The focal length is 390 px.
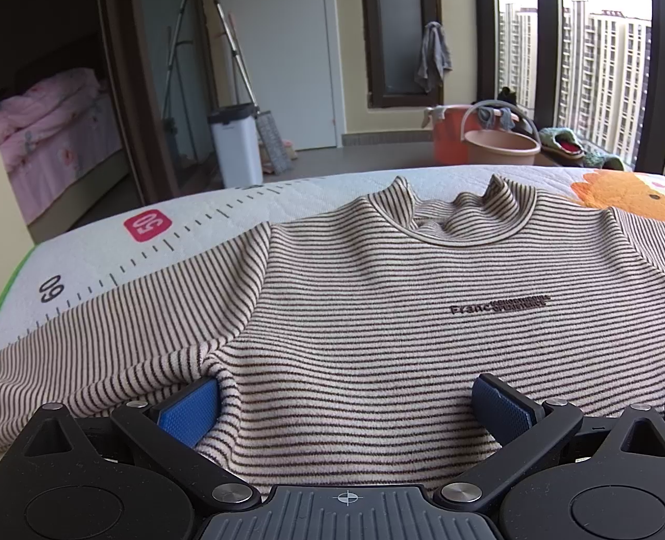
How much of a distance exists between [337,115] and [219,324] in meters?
2.12

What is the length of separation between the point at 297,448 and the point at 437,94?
2297 millimetres

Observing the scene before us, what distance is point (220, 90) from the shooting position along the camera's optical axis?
1.96 m

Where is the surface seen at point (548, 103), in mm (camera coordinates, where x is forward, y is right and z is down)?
(1370, 914, -726)

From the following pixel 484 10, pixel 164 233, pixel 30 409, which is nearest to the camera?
pixel 30 409

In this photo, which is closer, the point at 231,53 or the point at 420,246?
the point at 420,246

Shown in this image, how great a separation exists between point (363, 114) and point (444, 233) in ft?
6.86

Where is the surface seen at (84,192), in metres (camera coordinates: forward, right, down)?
(1.642, -1.249, -0.399)

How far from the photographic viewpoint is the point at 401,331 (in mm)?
183

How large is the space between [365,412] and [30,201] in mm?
1682

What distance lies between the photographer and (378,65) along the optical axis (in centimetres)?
198.6

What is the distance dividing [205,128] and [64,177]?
2.730ft

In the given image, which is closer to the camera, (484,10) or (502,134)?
(502,134)

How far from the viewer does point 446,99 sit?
81.30 inches

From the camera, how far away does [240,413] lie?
0.14m

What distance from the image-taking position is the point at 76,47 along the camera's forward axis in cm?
137.0

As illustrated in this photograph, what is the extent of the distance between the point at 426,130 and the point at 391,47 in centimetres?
53.8

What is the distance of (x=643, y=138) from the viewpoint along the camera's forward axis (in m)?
0.82

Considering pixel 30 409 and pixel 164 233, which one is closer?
pixel 30 409

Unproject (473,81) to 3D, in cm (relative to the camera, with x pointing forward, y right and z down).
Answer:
(199.6, 81.8, -111.7)

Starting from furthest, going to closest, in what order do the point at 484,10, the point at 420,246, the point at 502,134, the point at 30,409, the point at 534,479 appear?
the point at 484,10, the point at 502,134, the point at 420,246, the point at 30,409, the point at 534,479

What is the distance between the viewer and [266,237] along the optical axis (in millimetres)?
243

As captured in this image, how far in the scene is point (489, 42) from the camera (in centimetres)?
180.5
